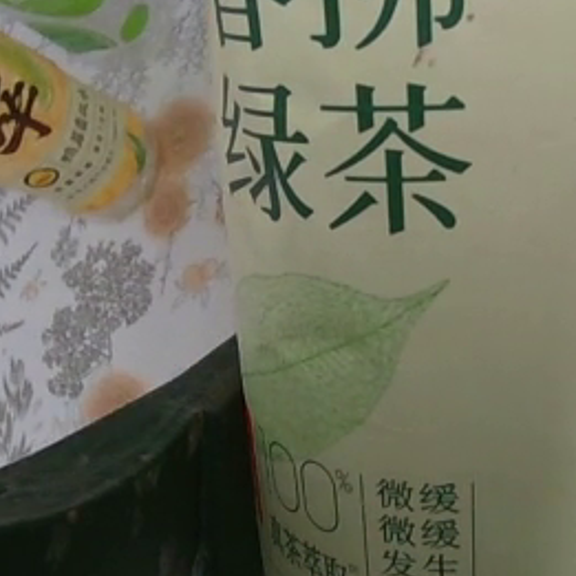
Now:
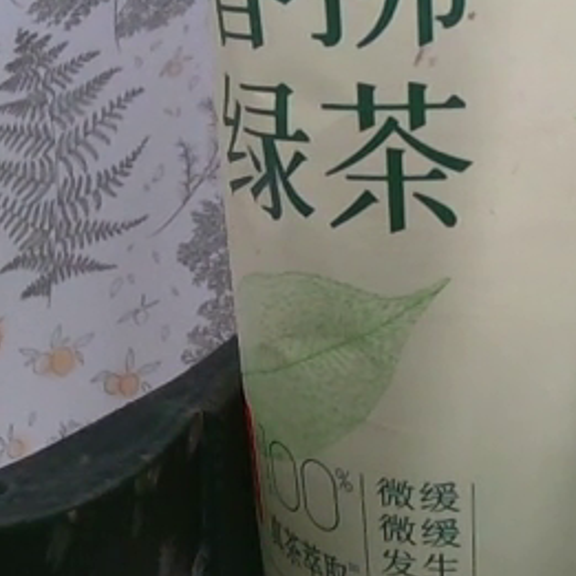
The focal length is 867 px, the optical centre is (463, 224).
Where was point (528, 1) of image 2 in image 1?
moved
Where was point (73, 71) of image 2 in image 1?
out of view
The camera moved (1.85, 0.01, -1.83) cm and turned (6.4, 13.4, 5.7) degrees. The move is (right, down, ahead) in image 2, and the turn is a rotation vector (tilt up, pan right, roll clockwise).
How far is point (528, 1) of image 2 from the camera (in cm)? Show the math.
Match in image 1: it moved, so can't triangulate
Depth by eye ≈ 7.1 cm
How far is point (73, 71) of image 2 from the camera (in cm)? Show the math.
Match in image 1: out of view, so can't triangulate
Depth by eye ≈ 45.7 cm
